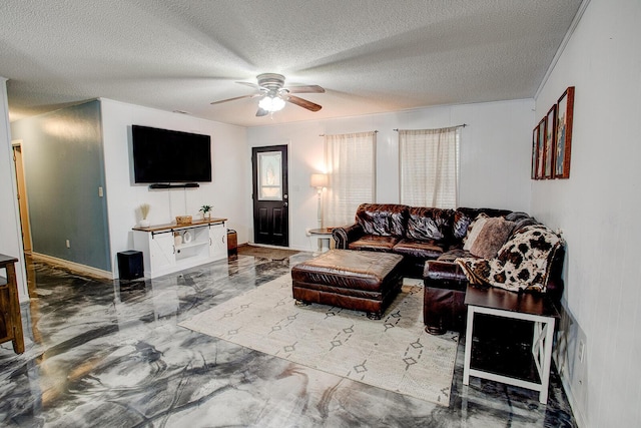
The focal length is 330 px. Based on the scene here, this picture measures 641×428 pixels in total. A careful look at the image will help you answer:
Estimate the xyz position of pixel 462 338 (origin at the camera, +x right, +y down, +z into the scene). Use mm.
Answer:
(1218, 1067, 2865)

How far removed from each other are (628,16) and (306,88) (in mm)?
2344

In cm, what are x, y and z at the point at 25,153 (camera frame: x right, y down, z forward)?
(-511, -104, 578)

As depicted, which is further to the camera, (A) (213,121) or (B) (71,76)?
(A) (213,121)

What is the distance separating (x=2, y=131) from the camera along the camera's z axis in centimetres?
356

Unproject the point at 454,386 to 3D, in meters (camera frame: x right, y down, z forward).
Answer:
(0.89, 1.14, 2.21)

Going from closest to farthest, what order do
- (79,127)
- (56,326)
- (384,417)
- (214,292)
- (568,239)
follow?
1. (384,417)
2. (568,239)
3. (56,326)
4. (214,292)
5. (79,127)

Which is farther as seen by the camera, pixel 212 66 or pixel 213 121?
pixel 213 121

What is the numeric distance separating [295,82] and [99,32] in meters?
1.87

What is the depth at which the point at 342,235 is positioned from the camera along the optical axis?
491 cm

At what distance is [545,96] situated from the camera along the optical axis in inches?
145

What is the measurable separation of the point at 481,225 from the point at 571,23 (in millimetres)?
2237

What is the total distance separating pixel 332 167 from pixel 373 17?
12.4 feet

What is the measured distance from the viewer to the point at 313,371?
239 cm

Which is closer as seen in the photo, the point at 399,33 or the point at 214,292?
the point at 399,33

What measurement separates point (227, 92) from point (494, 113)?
3754 millimetres

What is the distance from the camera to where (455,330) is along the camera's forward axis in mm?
2957

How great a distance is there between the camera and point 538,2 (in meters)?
2.12

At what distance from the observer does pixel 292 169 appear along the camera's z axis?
254 inches

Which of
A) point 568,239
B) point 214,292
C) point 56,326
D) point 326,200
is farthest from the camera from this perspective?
point 326,200

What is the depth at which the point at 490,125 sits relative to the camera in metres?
4.89

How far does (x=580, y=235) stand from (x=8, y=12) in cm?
391

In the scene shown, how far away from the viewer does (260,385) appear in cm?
223
